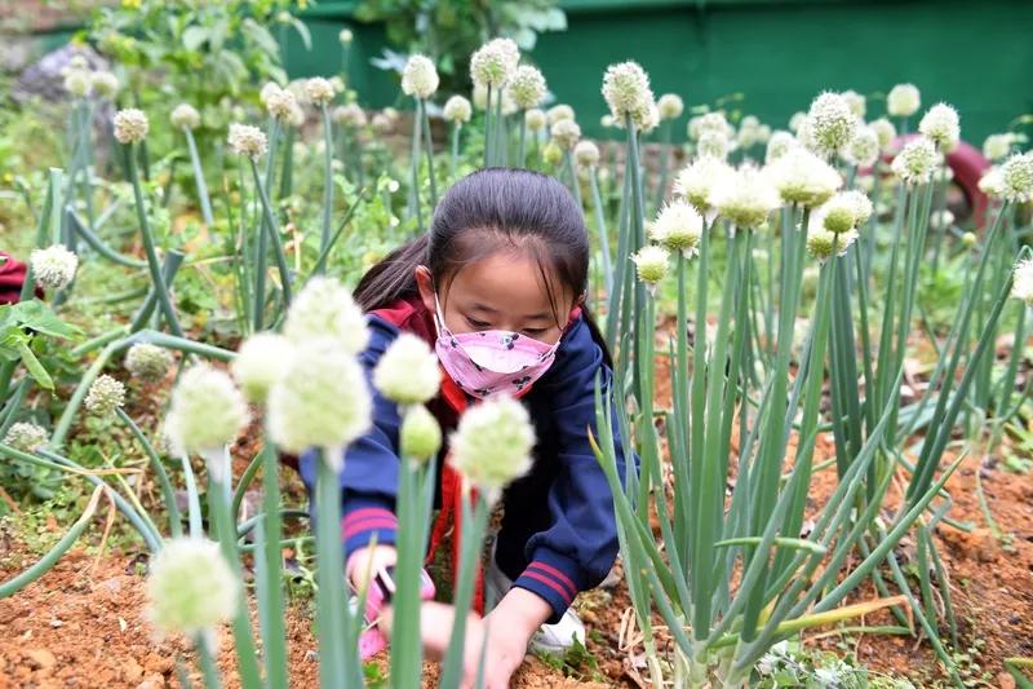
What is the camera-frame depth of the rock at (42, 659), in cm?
107.0
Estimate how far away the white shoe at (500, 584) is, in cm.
140.8
